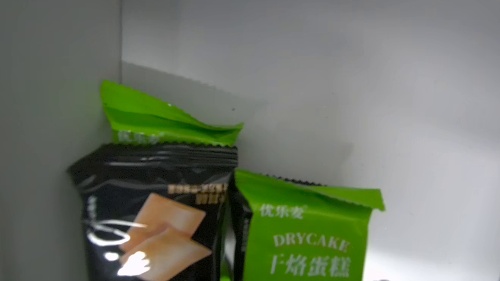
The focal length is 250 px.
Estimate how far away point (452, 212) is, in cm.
11.7
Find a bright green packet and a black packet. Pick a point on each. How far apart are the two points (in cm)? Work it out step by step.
Bright green packet: pixel (146, 121), depth ≈ 9.5 cm
Black packet: pixel (154, 252), depth ≈ 8.1 cm
Gap across the image ≈ 4.2 cm
Depth gap = 9.5 − 8.1 = 1.4 cm
Total distance = √(gap across the image² + depth gap²) = √(4.2² + 1.4²) = 4.4 cm
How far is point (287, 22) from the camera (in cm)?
9.7
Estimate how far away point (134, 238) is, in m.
0.080
